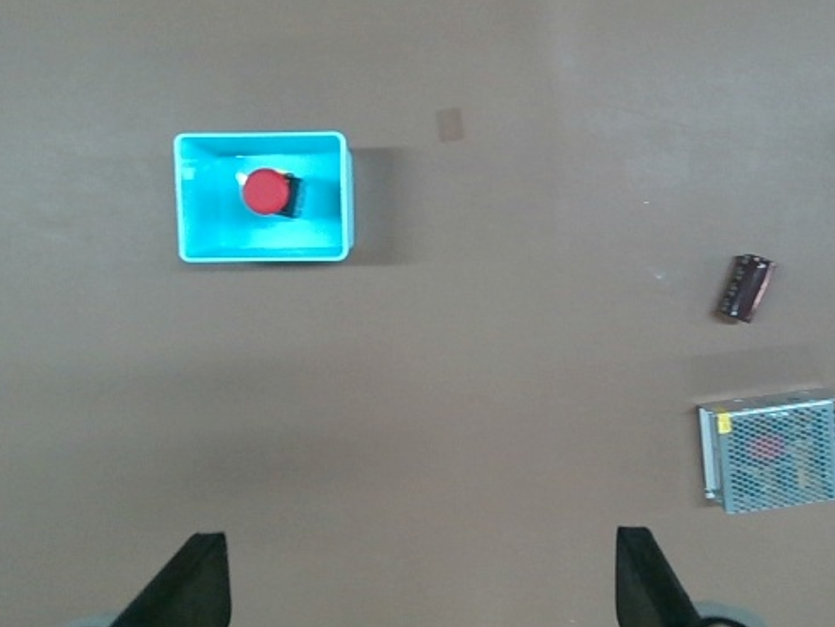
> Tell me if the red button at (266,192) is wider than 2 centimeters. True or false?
True
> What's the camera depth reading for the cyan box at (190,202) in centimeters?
56.8 centimeters
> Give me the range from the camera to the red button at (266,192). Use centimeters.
54.5 centimeters
